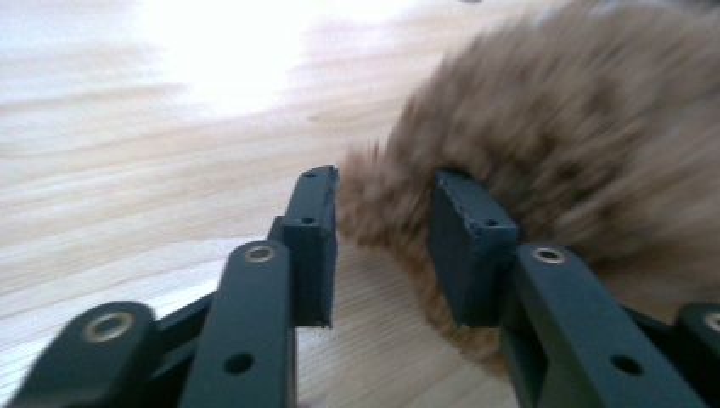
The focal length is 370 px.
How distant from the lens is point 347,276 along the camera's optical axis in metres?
0.18

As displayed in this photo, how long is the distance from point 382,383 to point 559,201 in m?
0.11

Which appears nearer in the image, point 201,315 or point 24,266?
point 201,315

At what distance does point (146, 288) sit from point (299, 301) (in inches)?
4.23

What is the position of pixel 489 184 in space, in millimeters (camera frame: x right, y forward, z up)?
(36, 102, 5)

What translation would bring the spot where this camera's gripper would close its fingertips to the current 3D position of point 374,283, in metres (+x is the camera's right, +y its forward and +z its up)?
(0.002, 0.076, -0.044)

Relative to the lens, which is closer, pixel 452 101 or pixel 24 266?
pixel 452 101

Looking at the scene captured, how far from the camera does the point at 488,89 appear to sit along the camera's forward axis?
9.5 cm

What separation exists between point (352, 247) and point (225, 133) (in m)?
0.10

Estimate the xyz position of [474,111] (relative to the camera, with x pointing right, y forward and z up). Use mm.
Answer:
(31, 98, 25)

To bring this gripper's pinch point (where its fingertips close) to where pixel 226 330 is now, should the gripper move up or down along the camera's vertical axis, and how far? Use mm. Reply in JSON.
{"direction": "down", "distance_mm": 24}

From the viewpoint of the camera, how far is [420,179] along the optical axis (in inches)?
4.61

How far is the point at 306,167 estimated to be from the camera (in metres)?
0.21

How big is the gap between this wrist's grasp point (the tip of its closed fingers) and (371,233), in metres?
0.05

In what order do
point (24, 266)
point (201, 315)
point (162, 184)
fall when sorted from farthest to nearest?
point (162, 184)
point (24, 266)
point (201, 315)

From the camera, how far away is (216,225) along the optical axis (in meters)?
0.18

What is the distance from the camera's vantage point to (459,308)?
0.09 metres

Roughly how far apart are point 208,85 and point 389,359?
185 millimetres

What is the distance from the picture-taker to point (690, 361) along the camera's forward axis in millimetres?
59

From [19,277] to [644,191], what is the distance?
21.4 centimetres

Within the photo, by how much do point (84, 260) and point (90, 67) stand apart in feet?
0.40

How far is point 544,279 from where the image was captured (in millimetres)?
67

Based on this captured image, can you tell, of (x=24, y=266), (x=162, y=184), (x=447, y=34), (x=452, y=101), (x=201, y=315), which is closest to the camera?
(x=201, y=315)

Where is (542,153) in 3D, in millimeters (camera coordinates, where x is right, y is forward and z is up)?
(46, 92, 13)

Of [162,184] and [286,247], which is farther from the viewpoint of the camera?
[162,184]

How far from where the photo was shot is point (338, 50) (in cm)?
27.2

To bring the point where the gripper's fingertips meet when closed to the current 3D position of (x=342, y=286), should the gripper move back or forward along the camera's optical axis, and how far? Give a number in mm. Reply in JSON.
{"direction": "forward", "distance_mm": 71}
